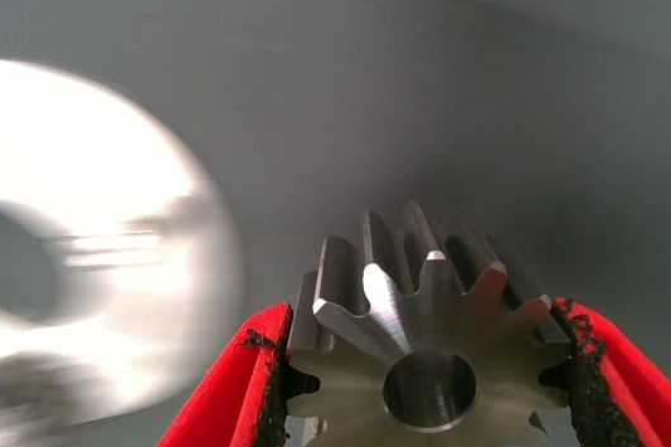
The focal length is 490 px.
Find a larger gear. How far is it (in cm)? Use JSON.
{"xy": [418, 359], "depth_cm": 8.2}
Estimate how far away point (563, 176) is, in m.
0.170
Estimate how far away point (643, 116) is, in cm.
17.0
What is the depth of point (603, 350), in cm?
7.6
